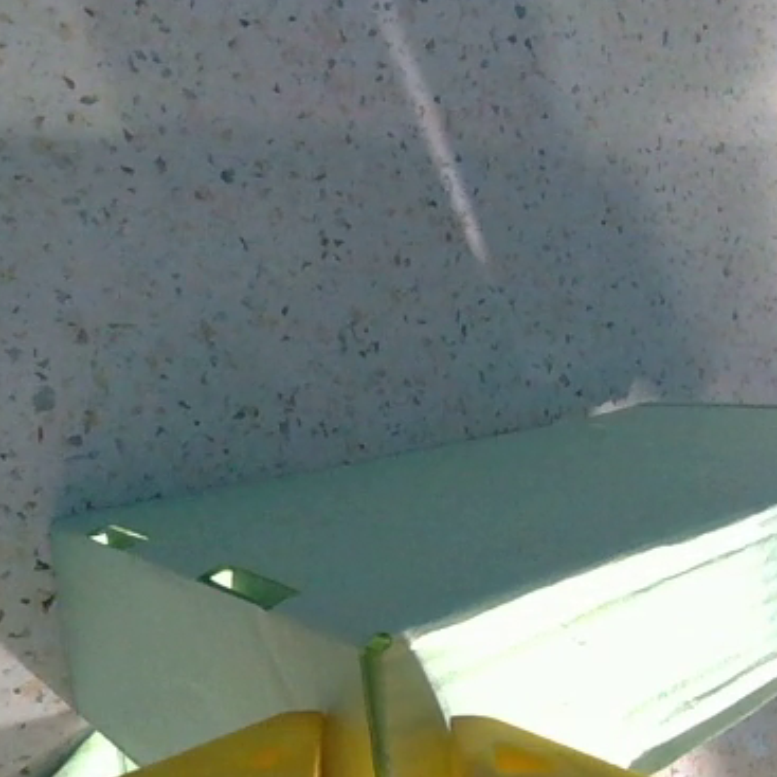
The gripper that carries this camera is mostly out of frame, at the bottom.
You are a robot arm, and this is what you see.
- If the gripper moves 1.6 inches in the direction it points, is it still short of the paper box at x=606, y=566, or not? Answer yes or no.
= No.
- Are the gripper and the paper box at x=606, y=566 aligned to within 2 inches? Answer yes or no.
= Yes.
